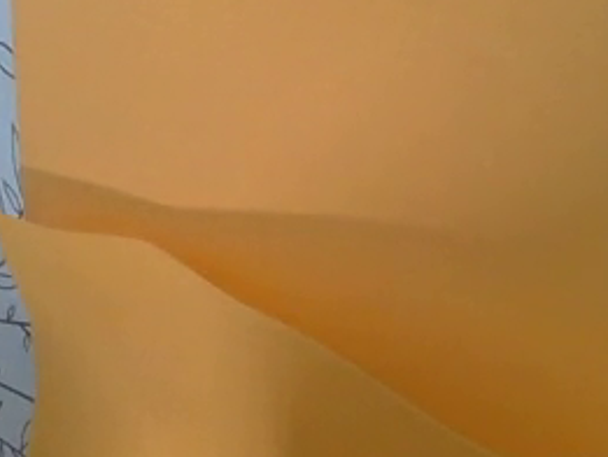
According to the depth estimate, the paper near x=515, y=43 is 6.9 cm from the camera.
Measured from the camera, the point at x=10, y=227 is 11.7 cm away.
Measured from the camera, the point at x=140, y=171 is 9.9 cm away.
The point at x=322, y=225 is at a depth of 8.4 cm.
